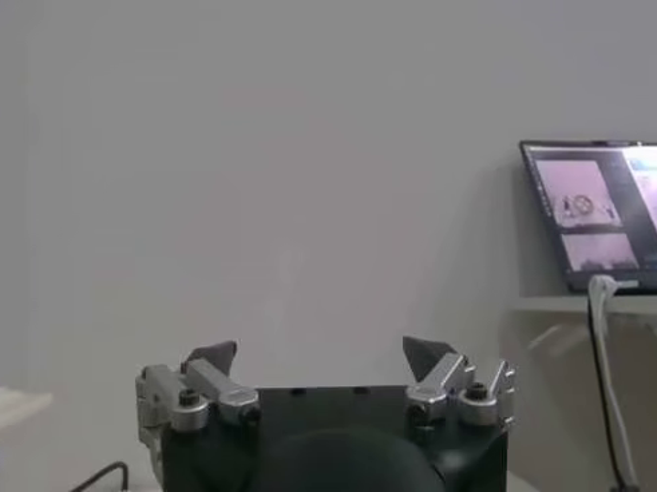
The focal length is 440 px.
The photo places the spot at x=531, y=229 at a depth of 72.5 centimeters.
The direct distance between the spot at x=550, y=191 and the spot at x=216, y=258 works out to 51.8 centimeters.
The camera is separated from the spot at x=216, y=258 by 62.3 centimeters.
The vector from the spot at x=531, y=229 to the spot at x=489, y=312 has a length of 15.5 centimeters.
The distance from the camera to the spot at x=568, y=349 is 63.1 centimeters.
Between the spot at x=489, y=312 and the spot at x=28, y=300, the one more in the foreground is the spot at x=28, y=300.
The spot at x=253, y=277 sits 63.0 centimeters from the camera.
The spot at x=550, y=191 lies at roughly 69.3 centimeters from the camera.
